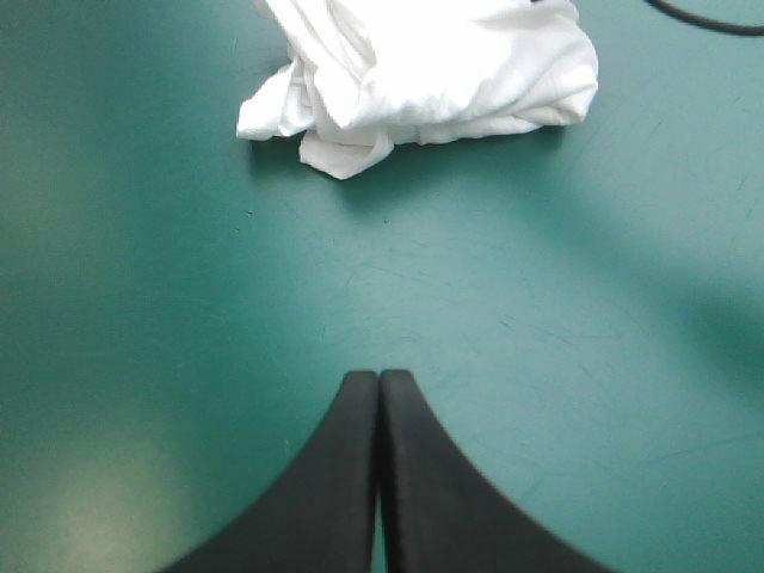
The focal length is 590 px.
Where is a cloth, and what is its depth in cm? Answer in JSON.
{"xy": [386, 74], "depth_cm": 34.0}
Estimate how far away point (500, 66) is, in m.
0.378
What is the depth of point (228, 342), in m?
0.359
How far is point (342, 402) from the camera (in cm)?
10.0
